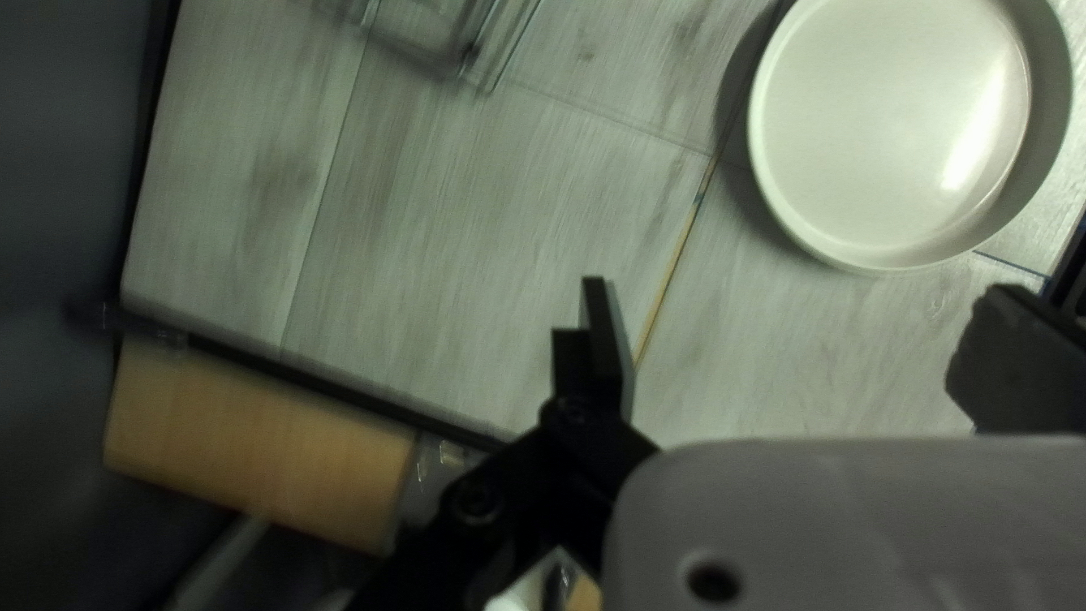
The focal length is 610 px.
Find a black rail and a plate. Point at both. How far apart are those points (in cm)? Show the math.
Black rail: at (302, 378), depth ≈ 57.6 cm
Plate: at (895, 125), depth ≈ 51.3 cm
Difference in the image plane ≈ 56.8 cm
Depth difference = 57.6 - 51.3 = 6.3 cm
Total distance = √(difference in the image plane² + depth difference²) = √(56.8² + 6.3²) = 57.1 cm
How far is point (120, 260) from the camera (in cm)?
56.6
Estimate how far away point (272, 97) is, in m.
0.528
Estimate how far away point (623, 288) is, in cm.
54.9
